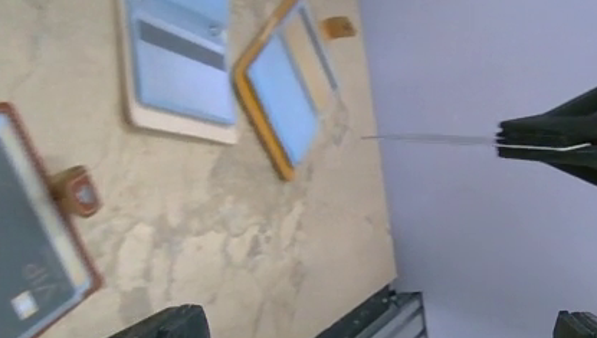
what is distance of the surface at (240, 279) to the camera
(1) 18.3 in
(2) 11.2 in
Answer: 1
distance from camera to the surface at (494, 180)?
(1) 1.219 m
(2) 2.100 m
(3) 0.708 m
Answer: 3
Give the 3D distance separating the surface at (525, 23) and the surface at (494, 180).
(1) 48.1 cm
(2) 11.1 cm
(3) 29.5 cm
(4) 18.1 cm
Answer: 4
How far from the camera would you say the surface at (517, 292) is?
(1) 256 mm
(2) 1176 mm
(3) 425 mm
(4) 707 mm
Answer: 4
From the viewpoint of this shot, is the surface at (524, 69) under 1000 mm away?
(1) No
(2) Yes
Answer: 2
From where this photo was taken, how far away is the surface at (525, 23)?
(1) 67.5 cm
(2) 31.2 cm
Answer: 1
